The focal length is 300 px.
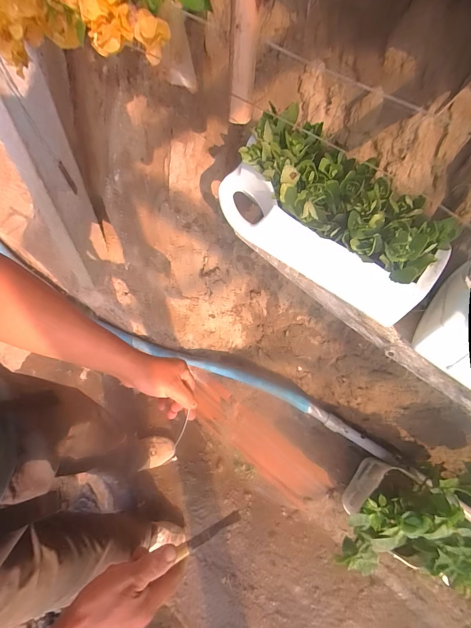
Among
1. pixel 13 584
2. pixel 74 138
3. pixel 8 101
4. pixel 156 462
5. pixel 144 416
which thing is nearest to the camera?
pixel 13 584

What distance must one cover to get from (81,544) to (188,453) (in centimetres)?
63.5

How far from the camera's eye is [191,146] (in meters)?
0.720

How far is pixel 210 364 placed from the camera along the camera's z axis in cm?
102.6

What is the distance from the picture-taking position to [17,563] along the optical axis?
1.479 feet

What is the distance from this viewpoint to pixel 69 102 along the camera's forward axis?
2.818 feet

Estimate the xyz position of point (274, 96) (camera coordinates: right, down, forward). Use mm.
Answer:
(78, -434, 601)

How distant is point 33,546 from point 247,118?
708 millimetres

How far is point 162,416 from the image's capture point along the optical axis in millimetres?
1243

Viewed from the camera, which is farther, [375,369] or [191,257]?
[191,257]

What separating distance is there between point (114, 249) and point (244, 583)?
126.7 centimetres

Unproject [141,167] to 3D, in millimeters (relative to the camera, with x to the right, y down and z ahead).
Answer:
(-277, -431, 884)

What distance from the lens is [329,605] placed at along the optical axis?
3.179 feet

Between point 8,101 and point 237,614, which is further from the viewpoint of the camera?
point 237,614

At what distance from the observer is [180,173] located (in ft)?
2.486

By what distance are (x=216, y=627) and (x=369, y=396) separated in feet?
2.907

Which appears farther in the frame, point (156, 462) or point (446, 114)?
point (156, 462)

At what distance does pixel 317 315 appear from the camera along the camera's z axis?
0.777 metres

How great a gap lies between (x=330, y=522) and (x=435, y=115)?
1.190 m

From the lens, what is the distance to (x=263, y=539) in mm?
1034

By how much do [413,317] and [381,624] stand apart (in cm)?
108.4

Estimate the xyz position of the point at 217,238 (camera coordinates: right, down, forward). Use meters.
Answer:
(-0.050, -0.208, 0.831)

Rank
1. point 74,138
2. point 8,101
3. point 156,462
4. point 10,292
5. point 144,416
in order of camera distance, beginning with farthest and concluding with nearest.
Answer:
point 144,416
point 156,462
point 74,138
point 8,101
point 10,292
